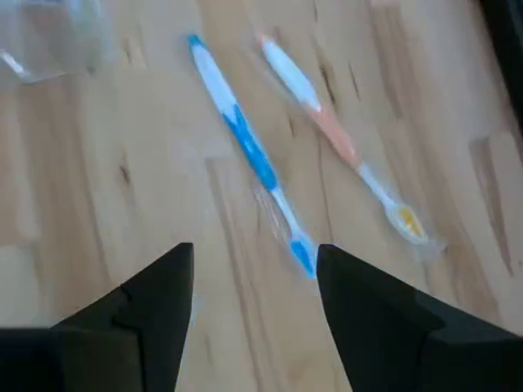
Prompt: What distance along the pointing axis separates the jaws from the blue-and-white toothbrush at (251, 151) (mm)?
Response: 140 millimetres.

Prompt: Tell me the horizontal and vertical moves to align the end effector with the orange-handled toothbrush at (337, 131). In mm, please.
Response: 71 millimetres to the right, then 11 millimetres up.

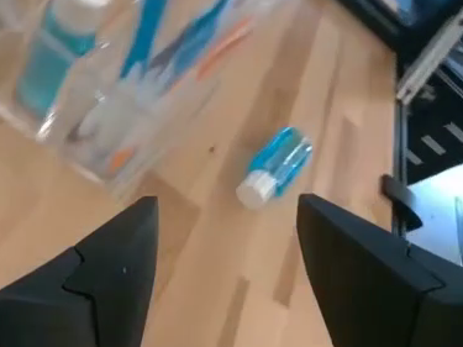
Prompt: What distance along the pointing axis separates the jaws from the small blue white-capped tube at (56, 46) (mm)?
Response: 111 millimetres.

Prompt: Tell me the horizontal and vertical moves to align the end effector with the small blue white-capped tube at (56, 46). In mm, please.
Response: 82 millimetres to the left, then 29 millimetres up.

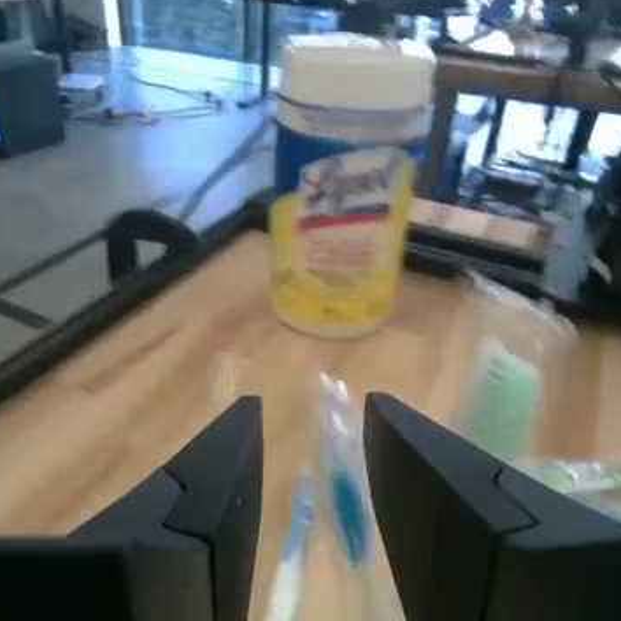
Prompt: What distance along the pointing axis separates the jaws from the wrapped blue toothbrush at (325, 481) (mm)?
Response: 186 millimetres.

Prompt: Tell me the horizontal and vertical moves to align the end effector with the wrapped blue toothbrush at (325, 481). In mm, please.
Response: 24 millimetres to the right, then 155 millimetres down.

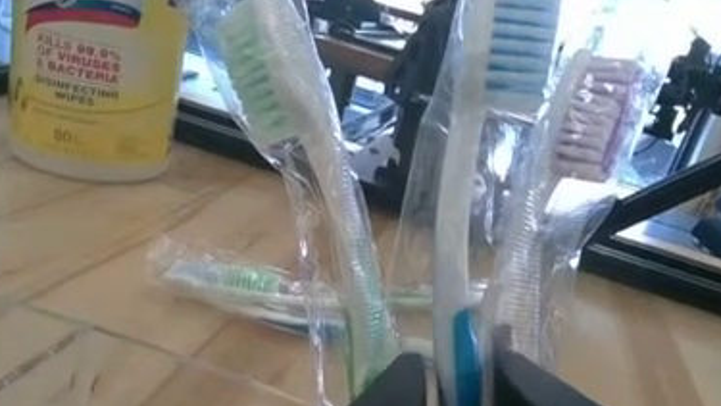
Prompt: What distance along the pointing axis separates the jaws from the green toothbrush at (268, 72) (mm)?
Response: 26 millimetres.

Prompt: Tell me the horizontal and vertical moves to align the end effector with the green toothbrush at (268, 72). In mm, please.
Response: 36 millimetres to the left, then 48 millimetres up.

